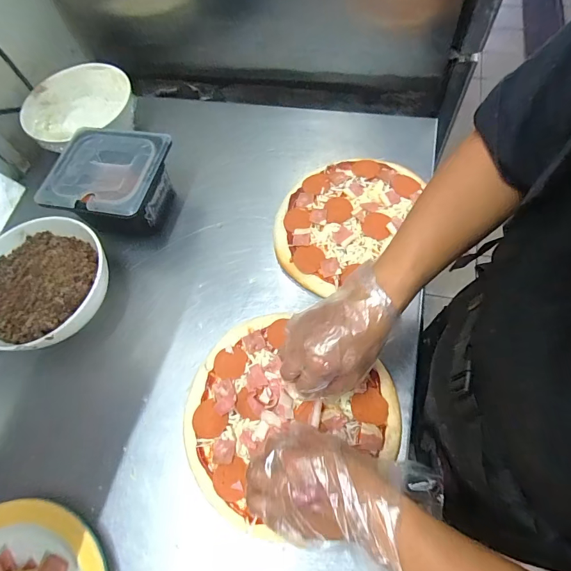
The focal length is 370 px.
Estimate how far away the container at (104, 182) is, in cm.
59.1
